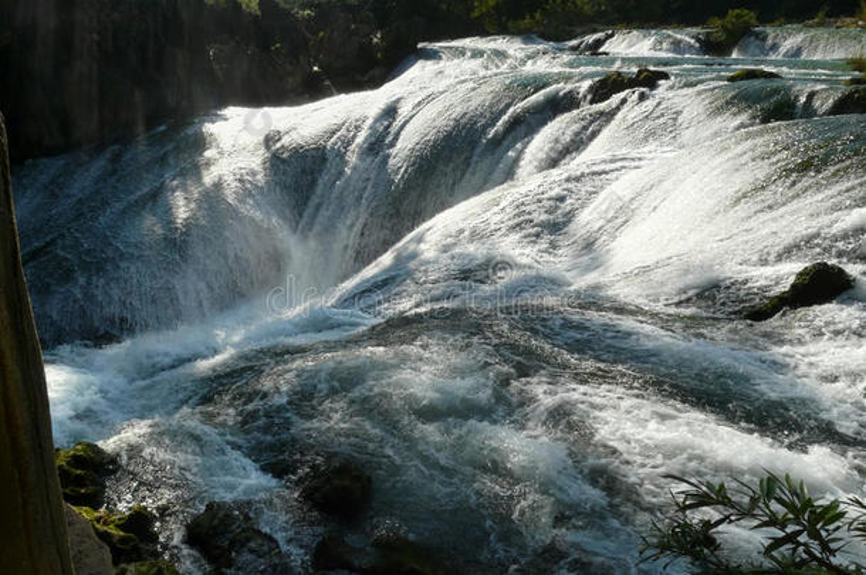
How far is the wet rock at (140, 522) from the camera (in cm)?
425.8
